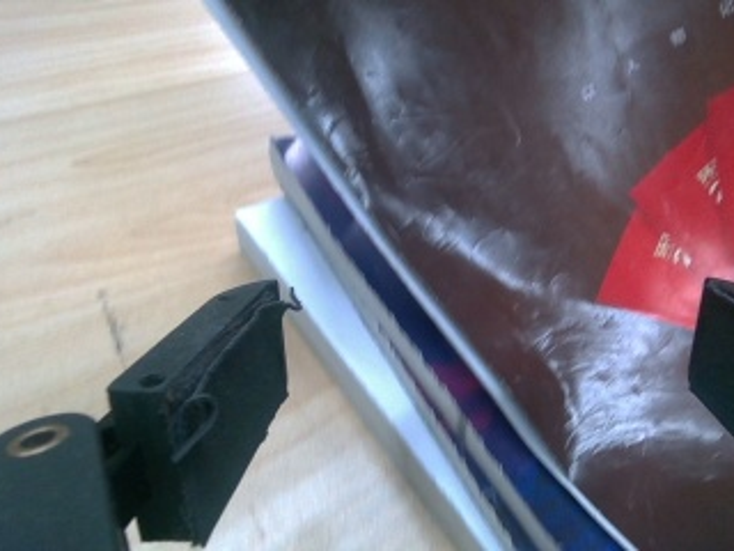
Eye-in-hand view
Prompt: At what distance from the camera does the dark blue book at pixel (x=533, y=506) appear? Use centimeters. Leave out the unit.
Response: 12.2

